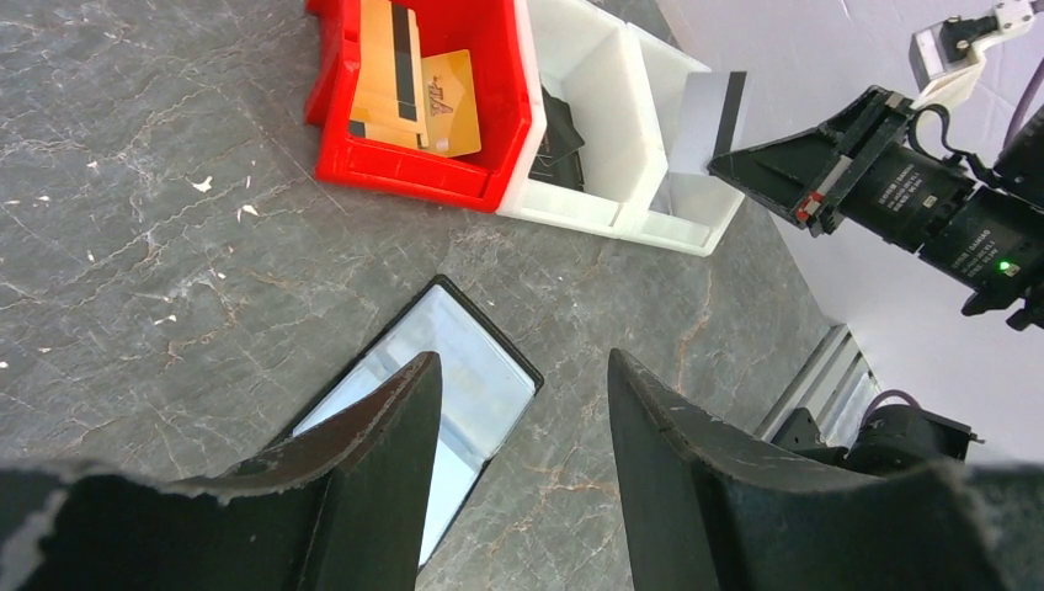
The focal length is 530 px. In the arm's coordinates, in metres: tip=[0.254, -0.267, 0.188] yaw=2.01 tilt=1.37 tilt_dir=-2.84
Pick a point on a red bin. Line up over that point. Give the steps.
Red bin: at (462, 181)
Spot straight below the gripper: (337, 450)
Gap right in the image: about 0.042 m
Gap up in the image: about 0.166 m
Image right, in the arm's axes = (cos(yaw), sin(yaw)) = (cos(2.01), sin(2.01)) = (-0.425, 0.905)
Image up, in the arm's axes = (-sin(yaw), cos(yaw)) = (-0.905, -0.425)
Move = gap right * image right + gap up * image up = 0.042 * (-0.425, 0.905) + 0.166 * (-0.905, -0.425) = (-0.168, -0.033) m
New position = tip + move = (0.254, -0.267) + (-0.168, -0.033) = (0.086, -0.300) m
Distance to move = sqrt((-0.168)^2 + (-0.033)^2) = 0.171 m
Already lined up (within 0.02 m)? 0.171 >= 0.02, so no
